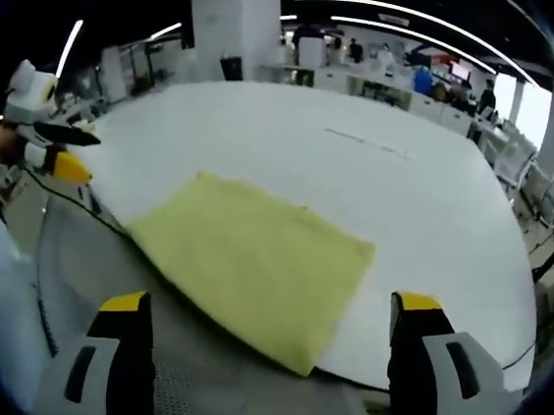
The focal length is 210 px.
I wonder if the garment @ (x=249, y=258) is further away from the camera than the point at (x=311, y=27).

no

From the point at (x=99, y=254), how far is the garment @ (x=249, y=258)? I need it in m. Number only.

0.279

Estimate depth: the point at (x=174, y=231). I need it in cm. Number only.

30.3

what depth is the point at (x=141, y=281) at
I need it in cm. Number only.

24.1

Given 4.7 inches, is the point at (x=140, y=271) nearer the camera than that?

no

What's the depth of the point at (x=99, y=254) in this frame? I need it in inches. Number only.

10.4

